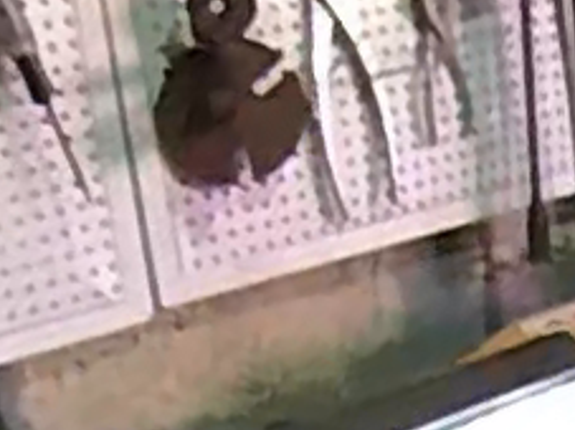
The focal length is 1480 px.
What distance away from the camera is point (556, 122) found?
4.119ft

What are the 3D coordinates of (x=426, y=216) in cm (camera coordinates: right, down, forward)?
(11.6, 0.1, 122.9)

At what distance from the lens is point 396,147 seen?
47.40 inches

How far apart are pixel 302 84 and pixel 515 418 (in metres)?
0.68

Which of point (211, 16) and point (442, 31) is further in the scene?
point (442, 31)

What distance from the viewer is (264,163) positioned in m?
1.12

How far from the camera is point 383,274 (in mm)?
1251

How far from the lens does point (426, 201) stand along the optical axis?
4.022ft

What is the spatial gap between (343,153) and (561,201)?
0.21 metres

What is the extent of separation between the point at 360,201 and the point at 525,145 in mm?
167

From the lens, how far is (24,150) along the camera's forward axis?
41.07 inches

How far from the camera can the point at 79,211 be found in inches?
42.10

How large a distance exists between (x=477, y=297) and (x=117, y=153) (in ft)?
1.25

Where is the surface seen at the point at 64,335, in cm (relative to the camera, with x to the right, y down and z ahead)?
(-15.9, 8.6, 107.3)

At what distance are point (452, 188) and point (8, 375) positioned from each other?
0.40 metres

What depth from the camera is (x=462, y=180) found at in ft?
4.07

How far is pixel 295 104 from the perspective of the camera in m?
1.13

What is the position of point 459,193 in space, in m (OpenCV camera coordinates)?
(0.145, -0.018, 1.240)

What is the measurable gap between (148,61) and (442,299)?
351 millimetres
